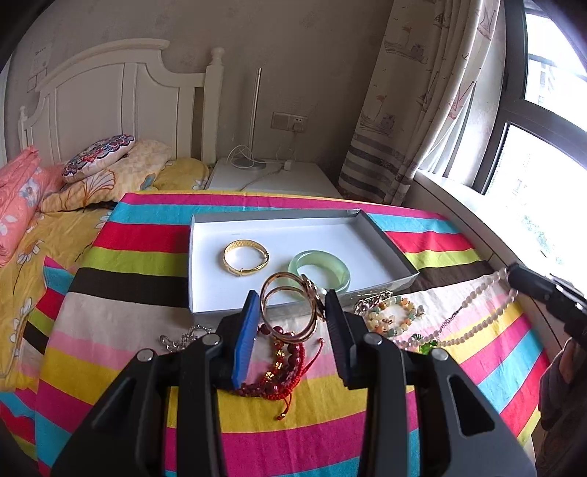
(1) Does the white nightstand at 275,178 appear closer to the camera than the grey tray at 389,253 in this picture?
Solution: nope
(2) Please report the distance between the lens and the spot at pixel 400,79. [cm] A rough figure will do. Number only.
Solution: 64
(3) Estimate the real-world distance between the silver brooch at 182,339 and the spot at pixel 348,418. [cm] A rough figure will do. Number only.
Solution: 17
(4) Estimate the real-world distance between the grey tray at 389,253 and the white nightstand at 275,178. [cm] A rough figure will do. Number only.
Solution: 67
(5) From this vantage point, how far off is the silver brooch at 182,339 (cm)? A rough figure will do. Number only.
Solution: 18
